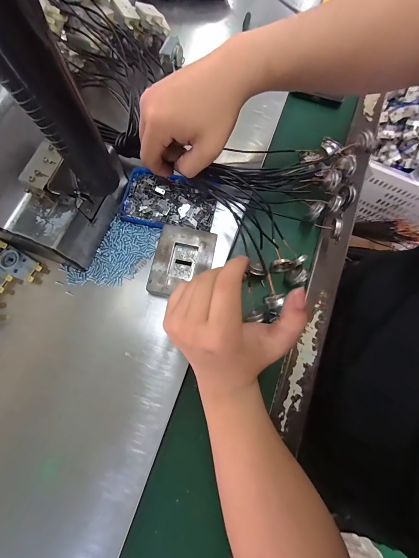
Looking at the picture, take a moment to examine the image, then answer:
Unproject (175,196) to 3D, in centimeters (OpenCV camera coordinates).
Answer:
(-4.2, -10.4, 32.6)

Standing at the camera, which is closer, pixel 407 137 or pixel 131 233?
pixel 131 233

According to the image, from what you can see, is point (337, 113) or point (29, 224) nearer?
point (29, 224)

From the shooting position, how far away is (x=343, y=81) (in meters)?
0.275

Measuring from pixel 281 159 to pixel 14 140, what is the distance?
0.301 m

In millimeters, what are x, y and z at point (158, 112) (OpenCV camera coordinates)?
(-45, -147, 224)

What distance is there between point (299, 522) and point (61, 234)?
12.68 inches

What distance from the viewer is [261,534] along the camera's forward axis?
242 millimetres

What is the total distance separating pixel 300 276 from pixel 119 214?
0.230m

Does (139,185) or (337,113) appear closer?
(139,185)

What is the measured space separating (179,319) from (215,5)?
0.530 meters

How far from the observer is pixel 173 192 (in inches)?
12.82

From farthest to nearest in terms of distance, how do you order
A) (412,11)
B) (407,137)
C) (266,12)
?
(407,137) → (266,12) → (412,11)

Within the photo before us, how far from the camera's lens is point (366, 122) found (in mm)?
403

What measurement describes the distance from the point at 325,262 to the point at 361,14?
0.795 feet

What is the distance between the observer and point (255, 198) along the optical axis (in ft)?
1.040

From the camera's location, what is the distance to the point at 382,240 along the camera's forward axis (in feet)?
3.477

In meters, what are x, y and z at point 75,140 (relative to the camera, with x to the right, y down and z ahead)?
(-0.095, -0.099, 0.180)

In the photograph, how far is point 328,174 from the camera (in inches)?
12.49

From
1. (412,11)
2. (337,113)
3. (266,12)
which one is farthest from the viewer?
(266,12)

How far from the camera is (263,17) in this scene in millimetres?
502

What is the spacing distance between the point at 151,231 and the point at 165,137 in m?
0.113

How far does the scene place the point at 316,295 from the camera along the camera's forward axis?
1.105 feet
